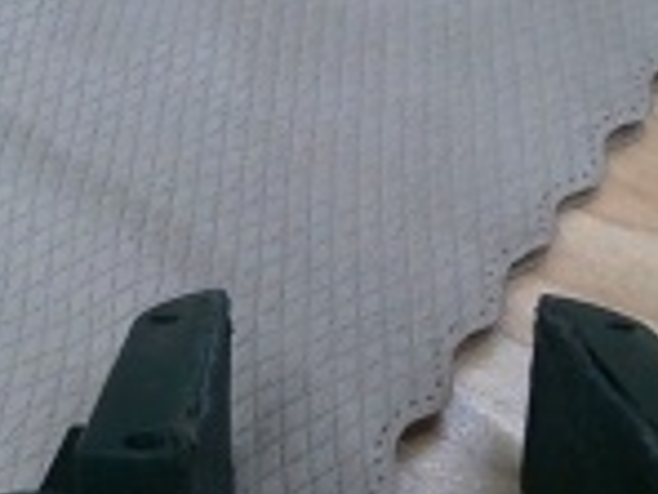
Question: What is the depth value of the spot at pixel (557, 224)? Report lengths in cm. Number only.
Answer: 13

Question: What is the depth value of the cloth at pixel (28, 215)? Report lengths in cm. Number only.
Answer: 12

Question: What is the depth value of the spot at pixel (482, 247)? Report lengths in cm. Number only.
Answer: 12

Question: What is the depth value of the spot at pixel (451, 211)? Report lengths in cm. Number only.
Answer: 12

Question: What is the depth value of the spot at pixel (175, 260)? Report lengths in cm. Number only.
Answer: 11

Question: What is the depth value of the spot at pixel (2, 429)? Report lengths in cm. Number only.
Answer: 10

